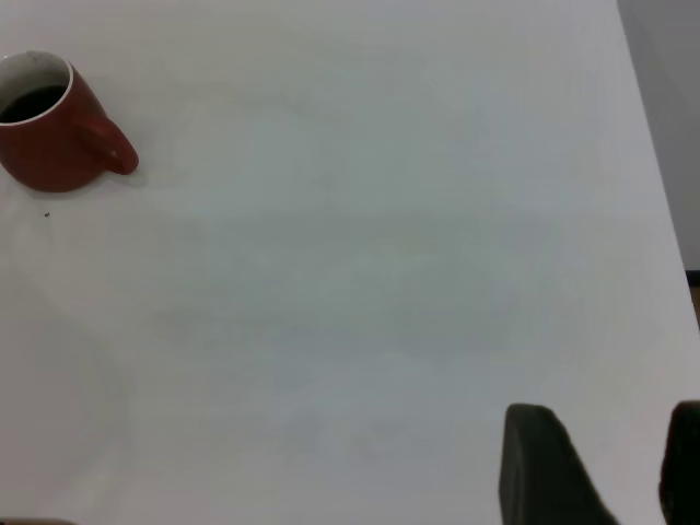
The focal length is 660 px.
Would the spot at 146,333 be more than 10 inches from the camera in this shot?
yes

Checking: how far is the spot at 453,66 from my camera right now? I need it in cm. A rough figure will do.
Somewhere near 65 centimetres.

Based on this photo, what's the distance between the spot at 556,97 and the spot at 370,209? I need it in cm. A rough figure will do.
22 centimetres or so.

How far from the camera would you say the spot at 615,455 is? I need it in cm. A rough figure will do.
Looks like 47 centimetres.

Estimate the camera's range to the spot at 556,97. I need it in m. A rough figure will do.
Close to 0.63 metres.

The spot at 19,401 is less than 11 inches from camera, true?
no

